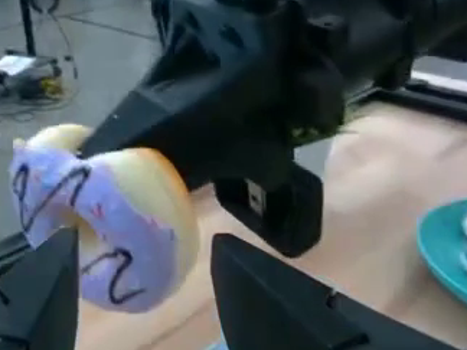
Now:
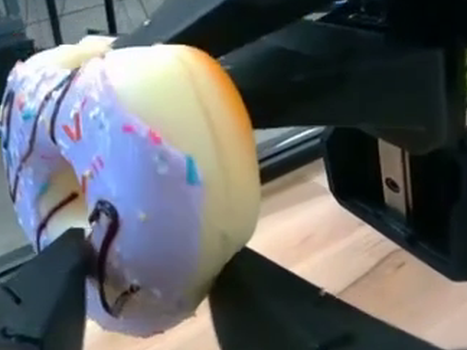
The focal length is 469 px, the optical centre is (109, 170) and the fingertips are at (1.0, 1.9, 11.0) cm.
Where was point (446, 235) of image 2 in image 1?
[281, 229]
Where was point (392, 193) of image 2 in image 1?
[255, 203]
